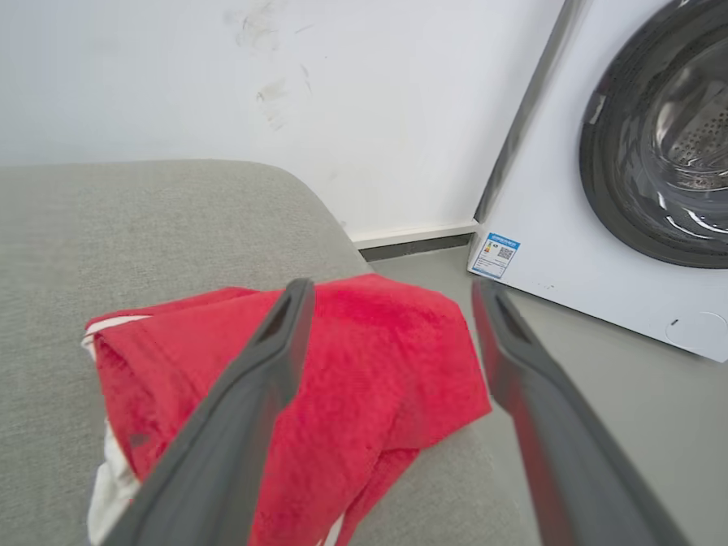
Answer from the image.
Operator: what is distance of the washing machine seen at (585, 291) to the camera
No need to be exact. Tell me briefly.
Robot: Approximately 79 centimetres.
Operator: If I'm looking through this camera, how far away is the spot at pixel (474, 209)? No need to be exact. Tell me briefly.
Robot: Roughly 89 centimetres.
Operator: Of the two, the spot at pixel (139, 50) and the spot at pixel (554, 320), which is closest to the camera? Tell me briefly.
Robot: The spot at pixel (139, 50), by the look of it.
